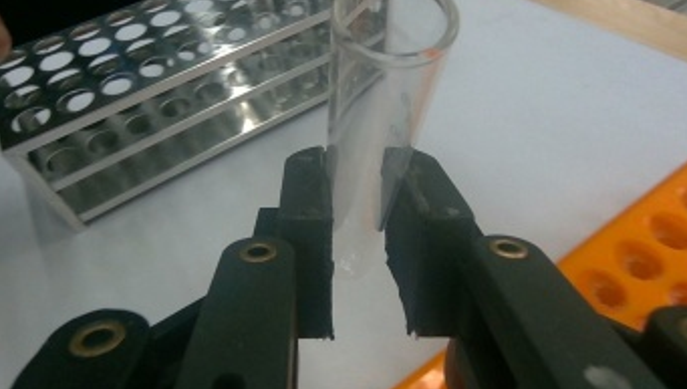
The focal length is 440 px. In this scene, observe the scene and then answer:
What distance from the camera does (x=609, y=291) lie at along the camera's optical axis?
0.170 m

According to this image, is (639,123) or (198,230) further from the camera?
(639,123)

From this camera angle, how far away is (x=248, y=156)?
0.961 ft

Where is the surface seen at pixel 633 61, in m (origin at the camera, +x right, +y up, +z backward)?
(0.213, 0.098, -0.328)

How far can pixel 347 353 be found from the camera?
0.207 m

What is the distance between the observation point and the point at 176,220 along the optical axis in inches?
10.35

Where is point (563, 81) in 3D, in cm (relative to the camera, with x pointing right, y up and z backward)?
(15.8, 8.2, -32.0)

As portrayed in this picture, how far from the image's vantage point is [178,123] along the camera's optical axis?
256 mm

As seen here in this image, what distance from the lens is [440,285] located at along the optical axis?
3.16 inches

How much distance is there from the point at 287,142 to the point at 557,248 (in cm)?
17.6

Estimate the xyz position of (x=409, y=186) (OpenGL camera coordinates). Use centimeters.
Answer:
(1.2, 0.2, -8.2)

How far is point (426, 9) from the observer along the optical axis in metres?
0.064

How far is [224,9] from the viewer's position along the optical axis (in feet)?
0.907

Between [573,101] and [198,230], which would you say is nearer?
[198,230]

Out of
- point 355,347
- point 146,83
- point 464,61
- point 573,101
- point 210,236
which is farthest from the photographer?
point 464,61

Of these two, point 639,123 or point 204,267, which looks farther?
point 639,123

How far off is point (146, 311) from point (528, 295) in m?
0.214

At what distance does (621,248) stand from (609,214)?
77mm

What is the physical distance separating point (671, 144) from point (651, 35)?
0.164 metres

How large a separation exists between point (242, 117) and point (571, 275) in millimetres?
211

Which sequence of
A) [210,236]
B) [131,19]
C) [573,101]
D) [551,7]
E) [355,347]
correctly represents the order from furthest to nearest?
[551,7] → [573,101] → [131,19] → [210,236] → [355,347]

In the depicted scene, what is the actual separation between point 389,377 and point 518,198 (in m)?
0.128

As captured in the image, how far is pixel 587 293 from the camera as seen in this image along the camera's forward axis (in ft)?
0.553
